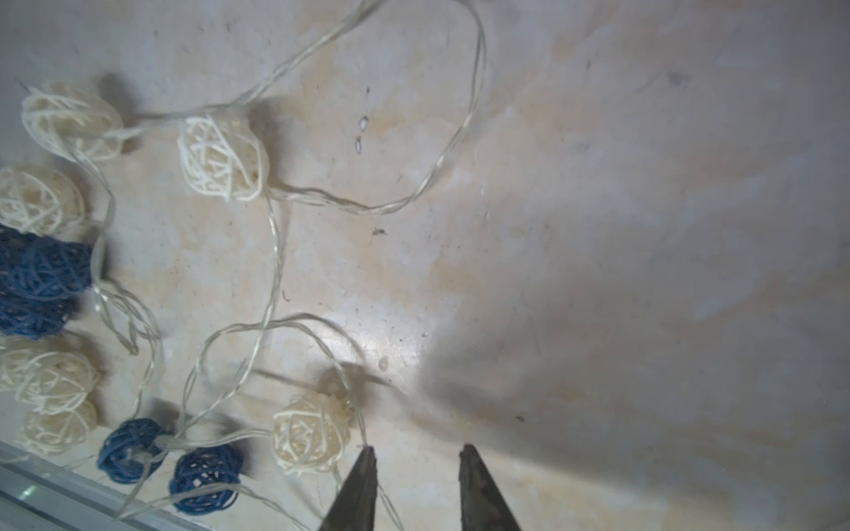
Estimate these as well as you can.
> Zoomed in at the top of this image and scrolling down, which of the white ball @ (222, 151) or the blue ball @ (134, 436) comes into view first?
the white ball
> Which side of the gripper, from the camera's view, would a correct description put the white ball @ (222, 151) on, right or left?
left
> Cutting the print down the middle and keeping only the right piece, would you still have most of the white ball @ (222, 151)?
no
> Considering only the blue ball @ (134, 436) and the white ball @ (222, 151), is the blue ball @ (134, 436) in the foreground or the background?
the background
